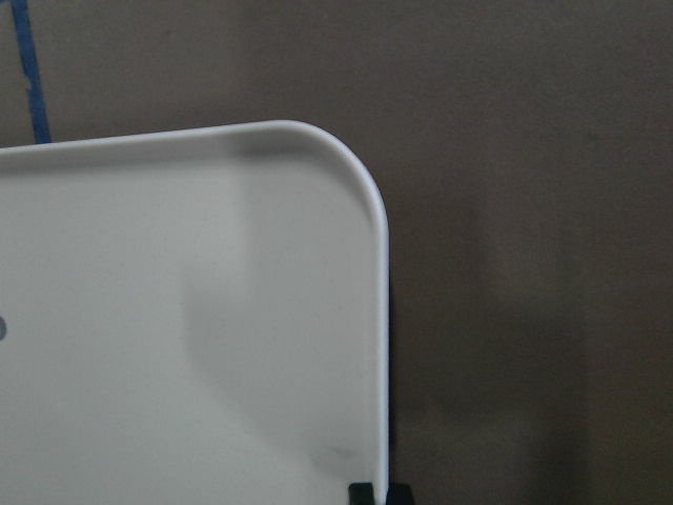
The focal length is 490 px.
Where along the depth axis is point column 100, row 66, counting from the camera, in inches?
8.6 inches.
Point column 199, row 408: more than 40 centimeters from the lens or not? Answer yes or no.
No.
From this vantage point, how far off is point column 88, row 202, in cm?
21.1 centimeters.
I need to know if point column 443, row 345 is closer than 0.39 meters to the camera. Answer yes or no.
Yes.
